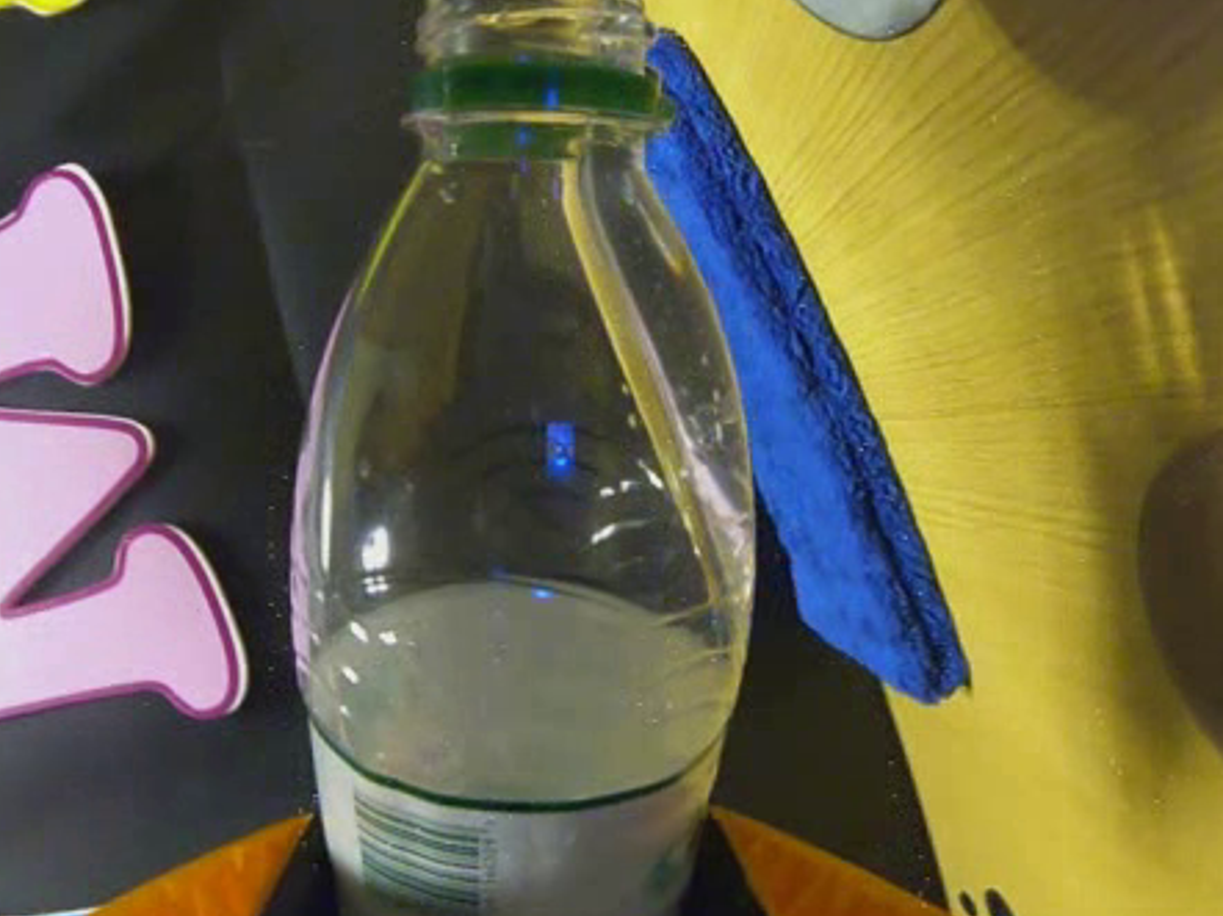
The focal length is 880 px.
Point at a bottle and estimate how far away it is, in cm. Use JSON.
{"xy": [518, 499], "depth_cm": 9.4}
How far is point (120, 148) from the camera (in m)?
0.473
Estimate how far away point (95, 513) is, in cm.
43.3
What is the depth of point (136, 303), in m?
0.458
